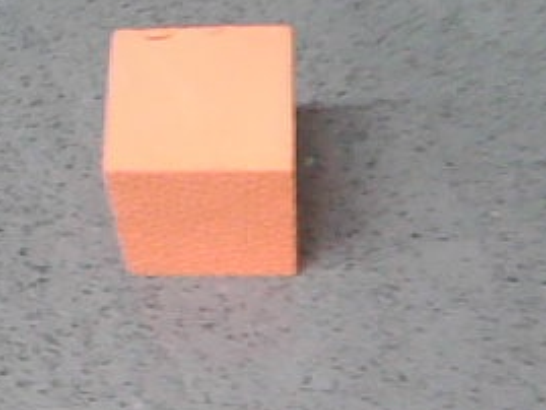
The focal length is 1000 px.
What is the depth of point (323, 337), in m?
0.34
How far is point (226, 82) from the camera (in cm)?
31.9
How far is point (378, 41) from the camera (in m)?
0.41
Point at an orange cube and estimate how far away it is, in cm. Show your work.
Pixel: (199, 151)
Opposite edges: (197, 27), (202, 274)
Size in pixels = sqrt((202 - 197)^2 + (274 - 27)^2) = 247 px
Real size: about 8.2 cm
Depth = focal length * real size / size in pixels = 1000 * 8.2 / 247 = 33.2 cm
